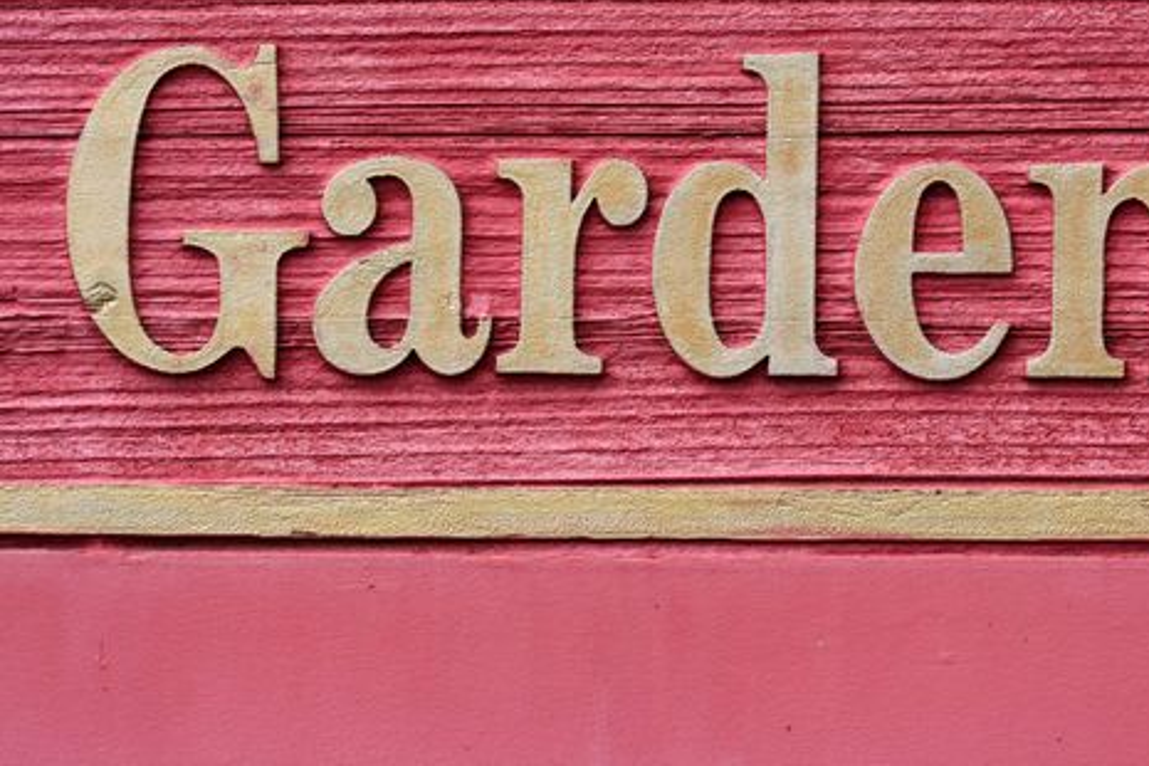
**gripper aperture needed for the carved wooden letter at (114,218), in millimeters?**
102 millimeters.

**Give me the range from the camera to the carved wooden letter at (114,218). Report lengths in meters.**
0.927 meters.

